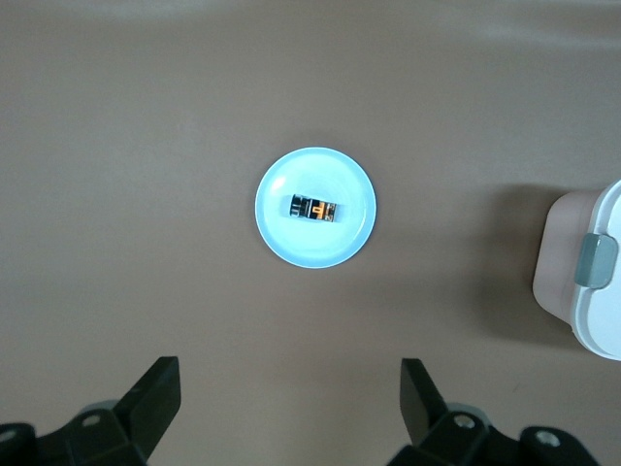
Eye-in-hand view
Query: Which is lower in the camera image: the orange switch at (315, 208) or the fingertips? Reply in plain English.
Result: In the camera image, the fingertips appear lower than the orange switch at (315, 208).
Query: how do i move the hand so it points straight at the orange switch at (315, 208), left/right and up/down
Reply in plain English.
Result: In the wrist camera view, aligning the jaws with the orange switch at (315, 208) takes a move of 0.5 inches to the right and 2.8 inches up.
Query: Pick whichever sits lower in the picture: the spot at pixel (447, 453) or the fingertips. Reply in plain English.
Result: The spot at pixel (447, 453) is lower in the picture.
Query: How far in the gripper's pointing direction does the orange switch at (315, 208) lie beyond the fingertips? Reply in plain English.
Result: The orange switch at (315, 208) lies ahead of the gripper tips, along the gripper axis, by 15.9 inches.
